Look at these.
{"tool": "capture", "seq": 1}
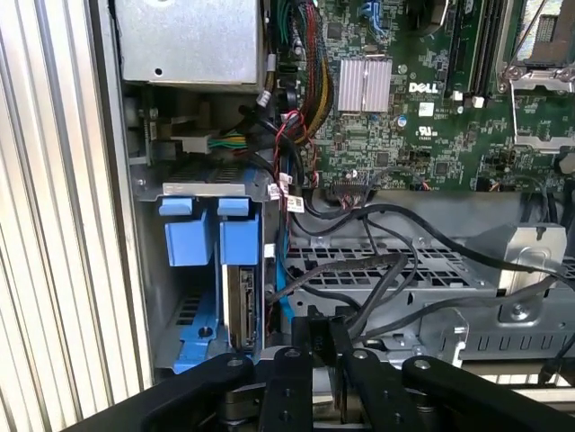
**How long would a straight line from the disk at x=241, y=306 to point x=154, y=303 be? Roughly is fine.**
About 0.06 metres

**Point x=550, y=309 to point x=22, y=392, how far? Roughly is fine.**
About 0.52 metres

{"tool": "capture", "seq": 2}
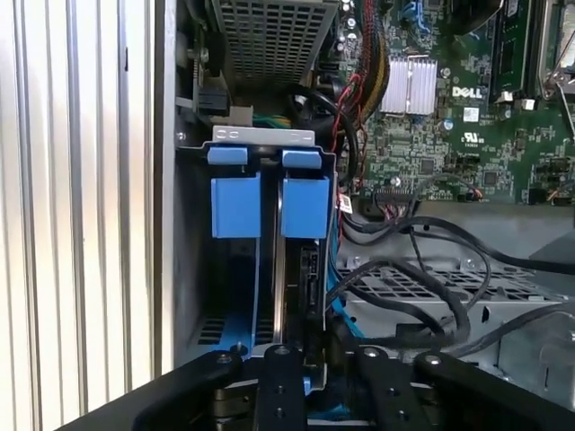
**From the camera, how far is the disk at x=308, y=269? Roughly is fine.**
About 0.16 metres

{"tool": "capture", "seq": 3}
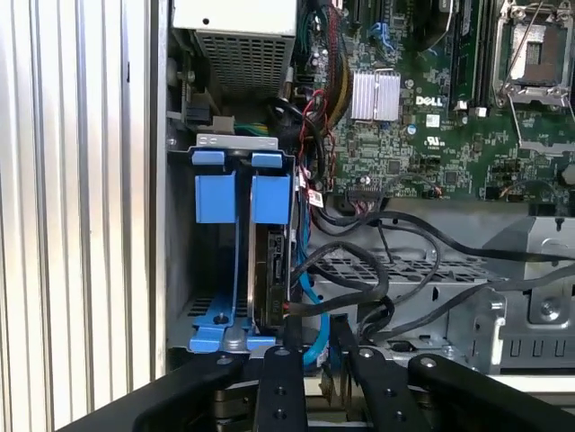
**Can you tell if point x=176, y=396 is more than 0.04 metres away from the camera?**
Yes

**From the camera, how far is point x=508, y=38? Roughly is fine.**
About 0.33 metres

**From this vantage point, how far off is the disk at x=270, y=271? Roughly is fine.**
About 0.20 metres

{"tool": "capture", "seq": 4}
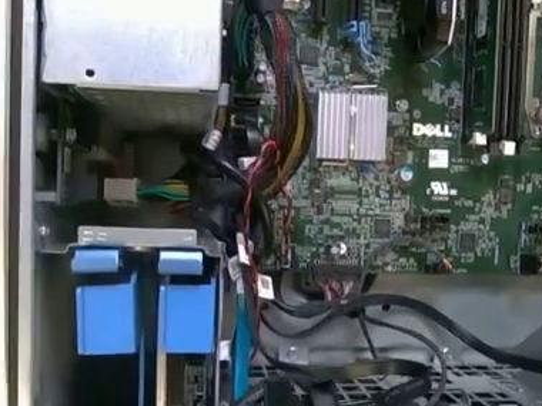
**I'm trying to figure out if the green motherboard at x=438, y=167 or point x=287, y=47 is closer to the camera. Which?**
Point x=287, y=47

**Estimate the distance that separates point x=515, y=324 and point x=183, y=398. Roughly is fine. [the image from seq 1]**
About 0.30 metres

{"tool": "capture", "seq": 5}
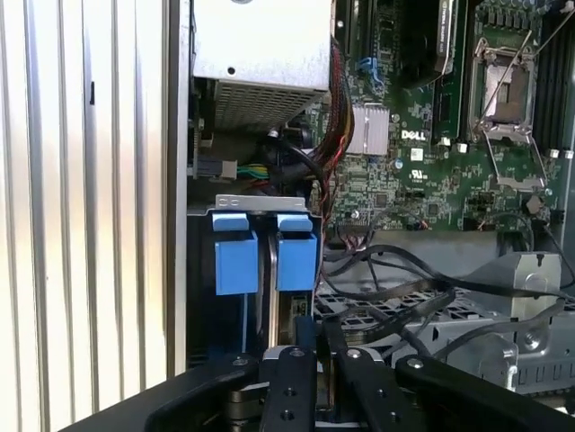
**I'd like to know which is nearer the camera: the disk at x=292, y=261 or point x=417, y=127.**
The disk at x=292, y=261

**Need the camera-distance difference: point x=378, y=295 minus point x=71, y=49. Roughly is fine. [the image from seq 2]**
About -0.05 metres

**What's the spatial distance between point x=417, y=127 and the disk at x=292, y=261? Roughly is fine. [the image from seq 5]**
About 0.23 metres

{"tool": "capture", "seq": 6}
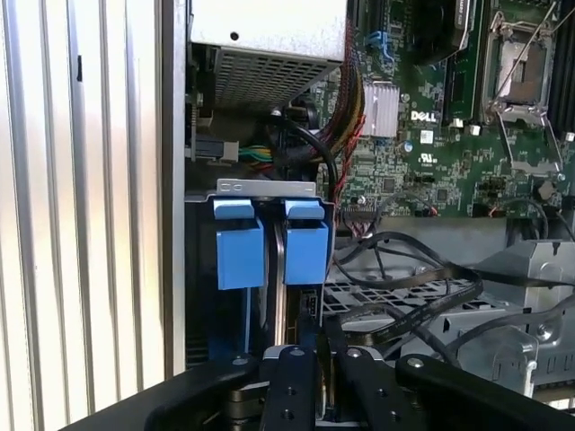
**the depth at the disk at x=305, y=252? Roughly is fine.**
About 0.16 metres

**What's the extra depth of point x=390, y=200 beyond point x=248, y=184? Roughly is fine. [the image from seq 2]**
About 0.14 metres

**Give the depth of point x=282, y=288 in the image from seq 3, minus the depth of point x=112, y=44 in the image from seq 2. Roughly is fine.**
-0.09 metres

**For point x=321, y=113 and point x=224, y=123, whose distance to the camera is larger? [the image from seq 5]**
Point x=321, y=113

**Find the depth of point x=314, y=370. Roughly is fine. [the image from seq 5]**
About 0.10 metres

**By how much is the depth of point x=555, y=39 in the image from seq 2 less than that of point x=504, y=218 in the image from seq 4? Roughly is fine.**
0.08 metres

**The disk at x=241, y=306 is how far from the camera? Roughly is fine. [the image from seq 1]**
About 0.22 metres

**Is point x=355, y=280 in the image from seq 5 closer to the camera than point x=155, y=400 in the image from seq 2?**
No

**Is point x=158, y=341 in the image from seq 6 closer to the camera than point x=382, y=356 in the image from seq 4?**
Yes

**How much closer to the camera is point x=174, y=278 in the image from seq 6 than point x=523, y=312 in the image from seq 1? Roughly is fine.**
0.15 metres

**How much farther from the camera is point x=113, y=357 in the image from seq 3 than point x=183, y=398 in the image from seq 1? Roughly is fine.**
0.26 metres

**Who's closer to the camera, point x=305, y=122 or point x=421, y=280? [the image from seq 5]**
Point x=305, y=122

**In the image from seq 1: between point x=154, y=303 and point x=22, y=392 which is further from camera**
Point x=22, y=392

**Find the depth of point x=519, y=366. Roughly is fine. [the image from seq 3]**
About 0.28 metres

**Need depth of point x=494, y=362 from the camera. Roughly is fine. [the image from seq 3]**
About 0.21 metres

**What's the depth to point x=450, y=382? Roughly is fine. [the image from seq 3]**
About 0.10 metres

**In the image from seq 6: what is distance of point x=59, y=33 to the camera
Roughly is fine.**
About 0.26 metres

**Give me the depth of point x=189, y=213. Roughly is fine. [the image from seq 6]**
About 0.15 metres

